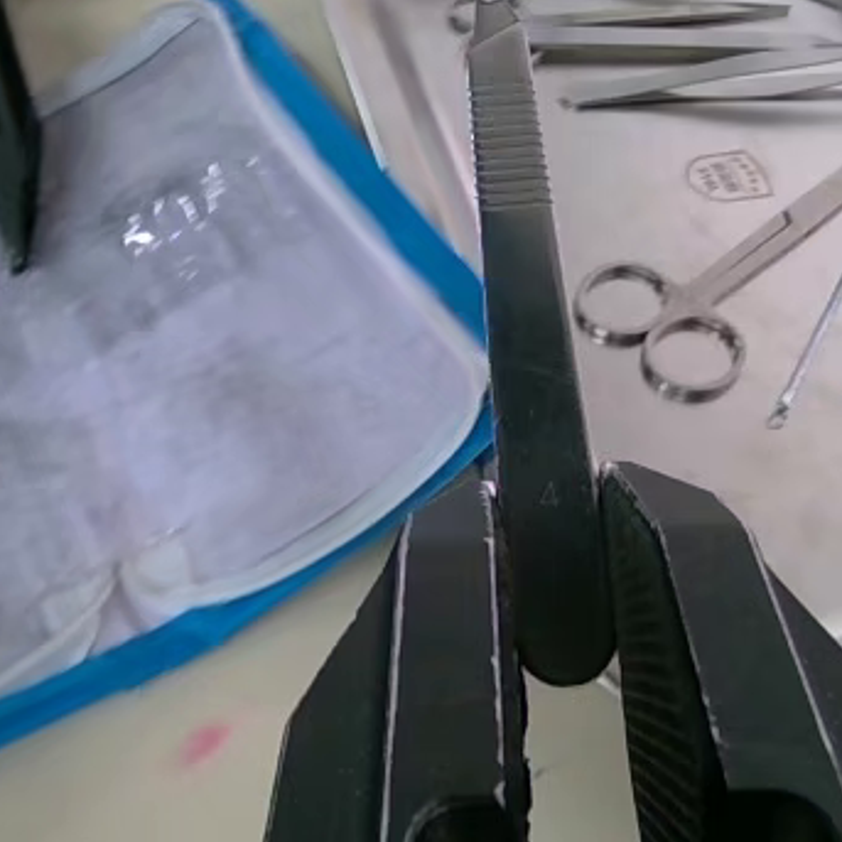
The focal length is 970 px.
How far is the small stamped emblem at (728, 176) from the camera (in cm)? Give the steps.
Real span ≈ 2.3 cm
Edge pixels: (688, 181), (767, 172)
Span in the image = √((767 - 688)² + (181 - 172)²) = 80 px
Depth = focal length × real span / span in the image = 970 × 2.3 / 80 = 27.9 cm
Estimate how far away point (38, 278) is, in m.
0.24
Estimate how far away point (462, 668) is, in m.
0.07
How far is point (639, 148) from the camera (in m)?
0.27
